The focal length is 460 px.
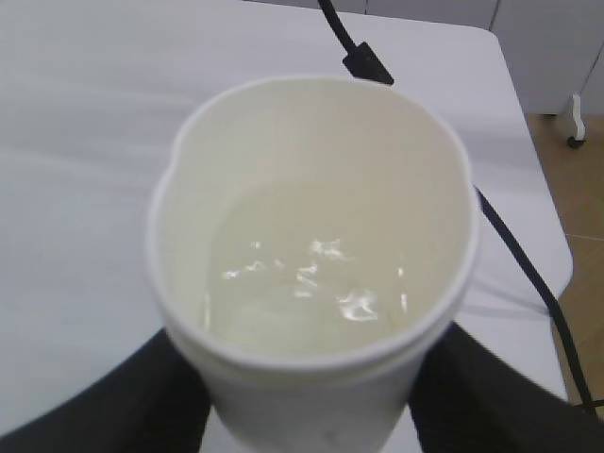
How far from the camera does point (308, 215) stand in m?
0.14

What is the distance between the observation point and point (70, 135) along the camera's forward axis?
1.154 feet

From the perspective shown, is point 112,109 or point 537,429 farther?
point 112,109

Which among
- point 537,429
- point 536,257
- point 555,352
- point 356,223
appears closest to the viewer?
point 537,429

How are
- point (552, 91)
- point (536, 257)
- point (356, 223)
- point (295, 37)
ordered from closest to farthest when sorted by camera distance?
point (356, 223)
point (536, 257)
point (295, 37)
point (552, 91)

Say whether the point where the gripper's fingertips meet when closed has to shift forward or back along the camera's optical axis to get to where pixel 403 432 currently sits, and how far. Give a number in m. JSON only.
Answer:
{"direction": "forward", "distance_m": 0.078}

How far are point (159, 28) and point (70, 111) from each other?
0.18m

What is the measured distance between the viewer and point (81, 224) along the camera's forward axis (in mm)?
283

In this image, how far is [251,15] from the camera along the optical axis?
0.55m

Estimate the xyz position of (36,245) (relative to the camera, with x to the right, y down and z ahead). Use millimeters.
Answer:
(-152, 20, 268)

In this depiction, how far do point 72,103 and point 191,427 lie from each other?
362 mm

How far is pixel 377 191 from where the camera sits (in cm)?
12.9

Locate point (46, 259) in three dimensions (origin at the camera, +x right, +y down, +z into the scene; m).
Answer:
(-0.142, 0.027, 0.261)

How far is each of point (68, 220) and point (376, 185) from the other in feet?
0.74

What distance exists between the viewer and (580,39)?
1.41m

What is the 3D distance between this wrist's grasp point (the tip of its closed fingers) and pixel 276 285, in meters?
0.03

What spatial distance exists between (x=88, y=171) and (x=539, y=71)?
5.036ft

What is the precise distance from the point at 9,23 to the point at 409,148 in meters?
0.55

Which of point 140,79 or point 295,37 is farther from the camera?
point 295,37

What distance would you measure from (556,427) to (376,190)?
0.07 m

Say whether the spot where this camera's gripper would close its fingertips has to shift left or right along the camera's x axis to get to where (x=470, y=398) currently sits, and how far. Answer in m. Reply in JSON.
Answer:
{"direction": "right", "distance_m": 0.025}

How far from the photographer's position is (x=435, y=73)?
45.7cm

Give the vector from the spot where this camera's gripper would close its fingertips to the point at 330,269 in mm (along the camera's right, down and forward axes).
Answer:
(7, -14, 24)

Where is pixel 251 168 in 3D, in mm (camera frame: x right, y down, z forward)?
(-14, -11, 124)

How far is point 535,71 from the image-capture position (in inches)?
58.78

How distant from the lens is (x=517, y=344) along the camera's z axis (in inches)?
9.23

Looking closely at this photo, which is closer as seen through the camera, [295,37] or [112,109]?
[112,109]
